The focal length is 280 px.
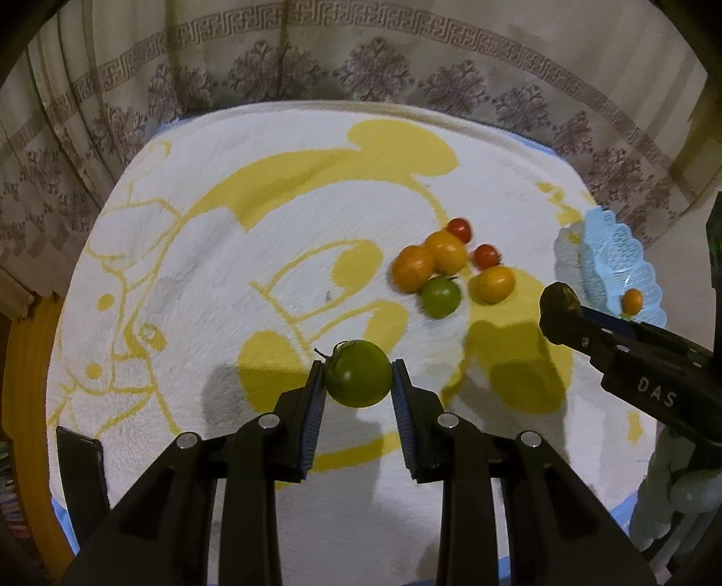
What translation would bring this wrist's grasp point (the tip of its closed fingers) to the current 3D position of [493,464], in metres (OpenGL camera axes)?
(0.037, -0.010, 0.072)

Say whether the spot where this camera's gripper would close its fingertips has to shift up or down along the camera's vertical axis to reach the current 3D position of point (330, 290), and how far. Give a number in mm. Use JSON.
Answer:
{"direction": "up", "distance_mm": 41}

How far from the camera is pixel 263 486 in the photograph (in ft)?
0.16

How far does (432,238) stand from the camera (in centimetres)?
24.3

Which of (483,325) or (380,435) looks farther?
(483,325)

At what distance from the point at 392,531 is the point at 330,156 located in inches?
15.11

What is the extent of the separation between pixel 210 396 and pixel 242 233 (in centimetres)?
15.1

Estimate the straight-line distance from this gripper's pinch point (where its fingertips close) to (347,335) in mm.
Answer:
93

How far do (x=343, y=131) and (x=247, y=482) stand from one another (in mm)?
388

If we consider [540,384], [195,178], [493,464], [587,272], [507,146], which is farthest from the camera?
[507,146]

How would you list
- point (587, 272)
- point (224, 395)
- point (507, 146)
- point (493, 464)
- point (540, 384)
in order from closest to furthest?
1. point (493, 464)
2. point (224, 395)
3. point (540, 384)
4. point (587, 272)
5. point (507, 146)

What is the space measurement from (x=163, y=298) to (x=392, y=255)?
0.721 feet

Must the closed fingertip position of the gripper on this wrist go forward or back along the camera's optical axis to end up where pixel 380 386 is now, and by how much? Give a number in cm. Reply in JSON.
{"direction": "back", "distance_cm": 2.1}

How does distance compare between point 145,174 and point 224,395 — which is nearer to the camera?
point 224,395

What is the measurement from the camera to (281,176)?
27.6 cm

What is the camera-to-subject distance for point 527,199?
0.32 metres

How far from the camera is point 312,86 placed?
371 millimetres

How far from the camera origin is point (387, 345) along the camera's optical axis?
0.22 metres

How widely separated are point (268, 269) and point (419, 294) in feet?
0.45

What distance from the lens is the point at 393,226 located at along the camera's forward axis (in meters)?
0.27

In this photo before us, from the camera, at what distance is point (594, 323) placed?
0.11m

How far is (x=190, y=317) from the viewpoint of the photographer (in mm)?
208

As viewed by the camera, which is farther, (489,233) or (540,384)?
(489,233)

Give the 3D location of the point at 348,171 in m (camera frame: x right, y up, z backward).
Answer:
(-0.011, 0.142, -0.293)

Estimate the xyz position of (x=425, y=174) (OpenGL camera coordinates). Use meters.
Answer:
(0.082, 0.150, -0.309)

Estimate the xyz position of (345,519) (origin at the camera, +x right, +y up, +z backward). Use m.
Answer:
(-0.010, -0.169, -0.160)

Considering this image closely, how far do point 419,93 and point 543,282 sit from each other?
38.5 cm
